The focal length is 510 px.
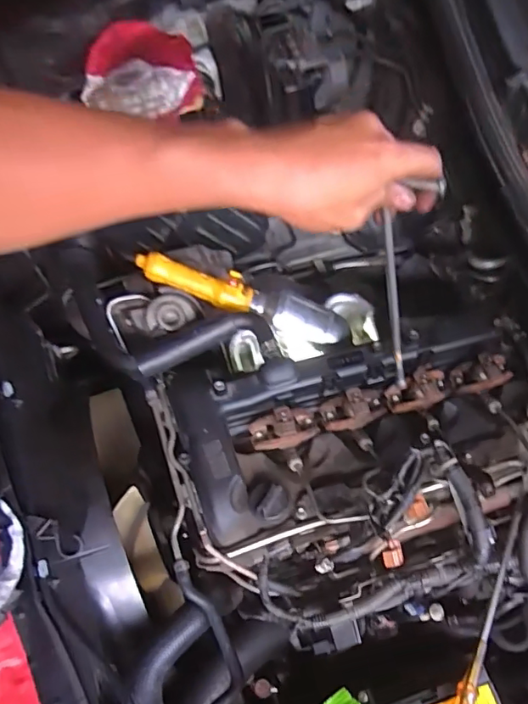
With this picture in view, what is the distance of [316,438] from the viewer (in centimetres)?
67.2

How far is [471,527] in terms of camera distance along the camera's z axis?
52.0 centimetres

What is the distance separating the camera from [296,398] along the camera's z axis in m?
0.682

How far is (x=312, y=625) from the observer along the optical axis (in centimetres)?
52.8

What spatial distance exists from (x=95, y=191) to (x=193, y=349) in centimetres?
34.9

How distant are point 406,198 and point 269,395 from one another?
1.002ft

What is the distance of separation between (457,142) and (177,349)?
642 millimetres

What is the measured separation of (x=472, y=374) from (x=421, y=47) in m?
0.608

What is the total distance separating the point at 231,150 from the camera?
1.278 ft

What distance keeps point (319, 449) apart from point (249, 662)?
0.992 feet

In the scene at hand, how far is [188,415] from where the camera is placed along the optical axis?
65.5cm

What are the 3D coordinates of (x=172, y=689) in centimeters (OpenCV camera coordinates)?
(-12.3, 45.2, 60.5)

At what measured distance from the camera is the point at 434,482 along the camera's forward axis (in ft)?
1.974

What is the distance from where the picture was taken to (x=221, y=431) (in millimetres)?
652

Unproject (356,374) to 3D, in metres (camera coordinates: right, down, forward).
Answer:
(0.130, 0.042, 0.688)

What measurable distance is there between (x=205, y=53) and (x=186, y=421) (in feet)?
2.190

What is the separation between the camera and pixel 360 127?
0.409m

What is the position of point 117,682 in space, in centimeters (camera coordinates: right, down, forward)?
(-16.2, 36.7, 51.0)
